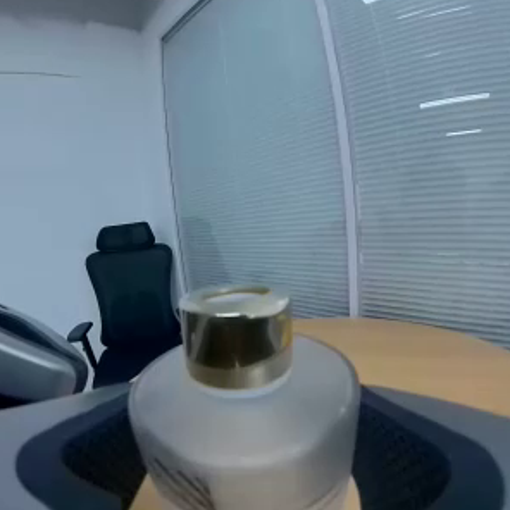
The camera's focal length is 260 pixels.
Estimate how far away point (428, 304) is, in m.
0.713
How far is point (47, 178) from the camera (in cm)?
124.5
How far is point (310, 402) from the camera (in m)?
0.063
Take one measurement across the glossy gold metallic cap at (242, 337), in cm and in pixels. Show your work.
True span ≈ 2.8 cm
Endpoints: (183, 337), (292, 337)
Span in the image = 292 - 183 = 109 px
